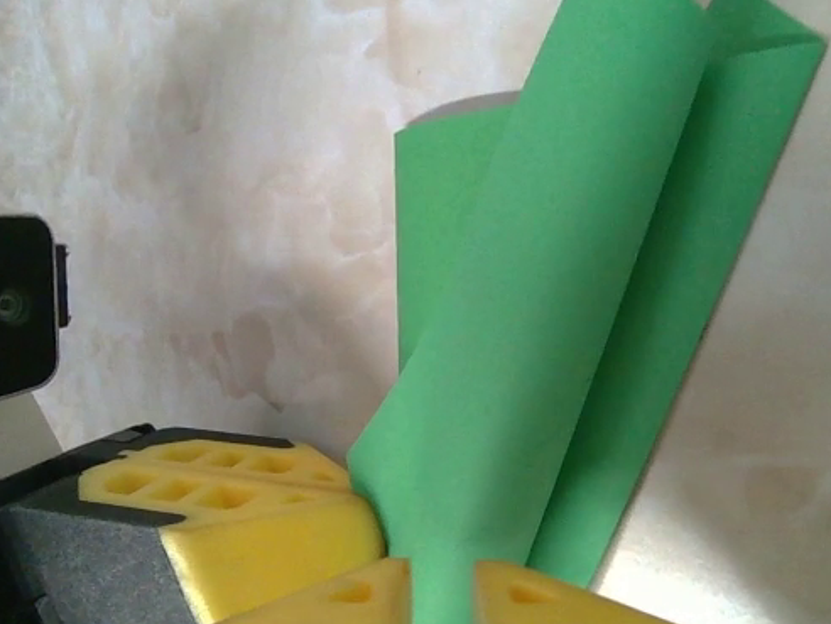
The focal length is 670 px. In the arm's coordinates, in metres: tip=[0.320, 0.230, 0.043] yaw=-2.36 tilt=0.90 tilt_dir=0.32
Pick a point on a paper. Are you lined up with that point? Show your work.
Paper: at (543, 291)
Spot straight below the gripper: (573, 538)
Error right in the image ≈ 0.005 m (as if seen from straight overhead; perspective puts the point's pixel left of the landing spot)
Error up in the image ≈ 0.042 m
Image right, in the arm's axes = (cos(yaw), sin(yaw)) = (cos(-2.36), sin(-2.36)) = (-0.710, -0.704)
Image up, in the arm's axes = (-sin(yaw), cos(yaw)) = (0.704, -0.710)
Move = error right · image right + error up · image up = 0.005 · (-0.710, -0.704) + 0.042 · (0.704, -0.710) = (0.026, -0.033) m
Goal = tip + move = (0.320, 0.230) + (0.026, -0.033) = (0.346, 0.197) m
Length of the move = √(0.026² + (-0.033)²) = 0.042 m
Lined up (within 0.02 m)? 0.042 ≥ 0.02, so no
